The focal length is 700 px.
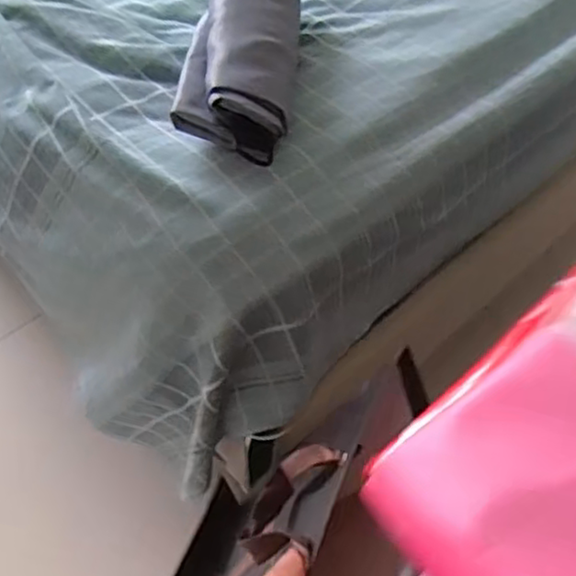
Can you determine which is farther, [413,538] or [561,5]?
[561,5]

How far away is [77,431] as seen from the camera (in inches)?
37.94

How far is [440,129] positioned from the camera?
676 millimetres

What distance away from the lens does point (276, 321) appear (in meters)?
0.602

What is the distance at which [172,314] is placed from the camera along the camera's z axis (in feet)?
2.017

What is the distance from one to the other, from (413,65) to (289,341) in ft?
1.016

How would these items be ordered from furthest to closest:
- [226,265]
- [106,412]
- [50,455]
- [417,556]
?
[50,455] > [106,412] > [226,265] > [417,556]

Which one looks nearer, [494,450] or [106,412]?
[494,450]

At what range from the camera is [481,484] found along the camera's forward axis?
0.304m

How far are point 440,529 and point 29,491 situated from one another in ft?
2.554

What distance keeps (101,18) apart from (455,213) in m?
0.415

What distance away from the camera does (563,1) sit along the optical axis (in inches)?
31.91

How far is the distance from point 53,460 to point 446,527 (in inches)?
30.73

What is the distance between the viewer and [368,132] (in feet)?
2.110

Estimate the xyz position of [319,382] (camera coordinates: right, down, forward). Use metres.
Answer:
(0.030, 0.092, 0.679)

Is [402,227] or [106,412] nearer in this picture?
[402,227]

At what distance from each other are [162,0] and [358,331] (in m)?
0.427

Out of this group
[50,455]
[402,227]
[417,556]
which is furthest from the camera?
[50,455]

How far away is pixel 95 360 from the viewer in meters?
0.740

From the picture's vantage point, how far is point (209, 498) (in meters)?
0.682

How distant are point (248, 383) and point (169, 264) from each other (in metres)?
0.136

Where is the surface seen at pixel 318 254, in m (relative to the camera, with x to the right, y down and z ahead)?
(0.025, -0.029, 0.592)

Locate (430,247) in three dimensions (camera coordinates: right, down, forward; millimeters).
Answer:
(144, -41, 712)
